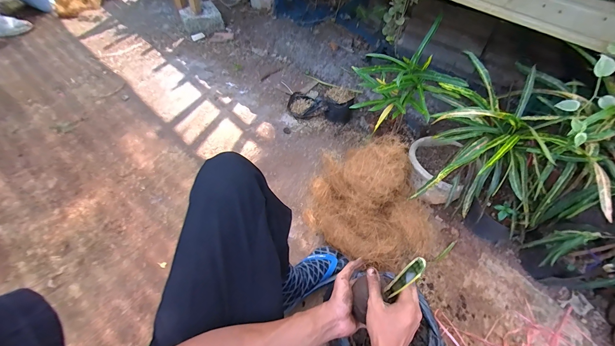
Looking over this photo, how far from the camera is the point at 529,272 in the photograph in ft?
2.589

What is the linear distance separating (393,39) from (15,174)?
4.284ft

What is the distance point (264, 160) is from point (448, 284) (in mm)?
717

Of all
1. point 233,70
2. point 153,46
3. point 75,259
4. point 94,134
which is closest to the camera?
point 75,259

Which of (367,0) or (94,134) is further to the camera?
(367,0)

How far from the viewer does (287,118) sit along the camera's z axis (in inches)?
44.97

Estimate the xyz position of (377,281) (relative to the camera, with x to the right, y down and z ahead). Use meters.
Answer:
(0.116, 0.178, 0.446)

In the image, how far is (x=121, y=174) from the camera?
0.954m

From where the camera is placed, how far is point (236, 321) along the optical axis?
1.299ft

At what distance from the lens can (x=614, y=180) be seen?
54.1 cm

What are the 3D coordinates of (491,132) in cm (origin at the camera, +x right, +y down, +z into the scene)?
(45.8, -10.2, 67.7)

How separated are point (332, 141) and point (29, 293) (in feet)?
3.039

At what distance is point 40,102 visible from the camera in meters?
1.106

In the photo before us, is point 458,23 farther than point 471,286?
Yes

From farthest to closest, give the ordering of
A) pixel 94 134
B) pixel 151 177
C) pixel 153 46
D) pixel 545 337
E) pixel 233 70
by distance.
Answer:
pixel 153 46 > pixel 233 70 > pixel 94 134 > pixel 151 177 > pixel 545 337

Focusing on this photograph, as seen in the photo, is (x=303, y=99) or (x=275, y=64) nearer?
(x=303, y=99)

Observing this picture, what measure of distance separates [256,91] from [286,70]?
0.214 m

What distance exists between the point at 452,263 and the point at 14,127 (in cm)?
160.7

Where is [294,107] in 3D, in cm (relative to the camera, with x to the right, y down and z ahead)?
(-5.4, -28.1, 115.7)

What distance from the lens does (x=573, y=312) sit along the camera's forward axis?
2.411 feet

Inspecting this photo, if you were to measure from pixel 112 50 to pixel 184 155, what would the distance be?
90.0 cm

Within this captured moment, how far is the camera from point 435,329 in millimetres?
614

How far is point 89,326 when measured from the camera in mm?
684
